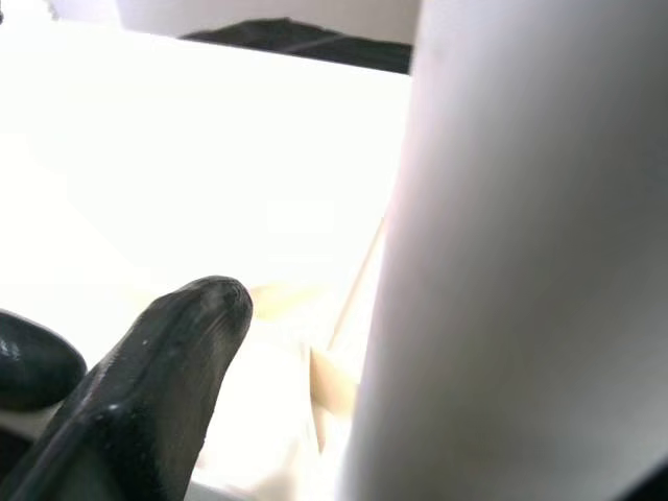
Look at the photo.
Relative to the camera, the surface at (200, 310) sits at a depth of 2.9 inches.
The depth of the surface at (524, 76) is 1.9 inches.
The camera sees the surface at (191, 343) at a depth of 2.7 inches.
